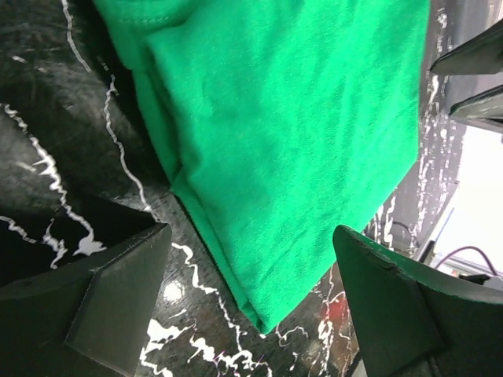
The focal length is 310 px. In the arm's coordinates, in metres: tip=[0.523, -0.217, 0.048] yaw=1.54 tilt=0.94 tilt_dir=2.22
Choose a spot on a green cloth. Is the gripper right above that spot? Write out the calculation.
Green cloth: at (280, 104)
Going straight down, the gripper lands at: (235, 225)
Gap right in the picture ≈ 0.033 m
Gap up in the picture ≈ 0.058 m
Picture right, in the arm's axes = (cos(yaw), sin(yaw)) = (cos(1.54), sin(1.54)) = (0.031, 1.000)
Picture up, in the arm's axes = (-sin(yaw), cos(yaw)) = (-1.000, 0.031)
Move = gap right × picture right + gap up × picture up = 0.033 × (0.031, 1.000) + 0.058 × (-1.000, 0.031) = (-0.057, 0.035) m
New position = tip + move = (0.523, -0.217) + (-0.057, 0.035) = (0.466, -0.182) m
Distance to move = √((-0.057)² + 0.035²) = 0.067 m
Lined up (within 0.02 m)? 0.067 ≥ 0.02, so no
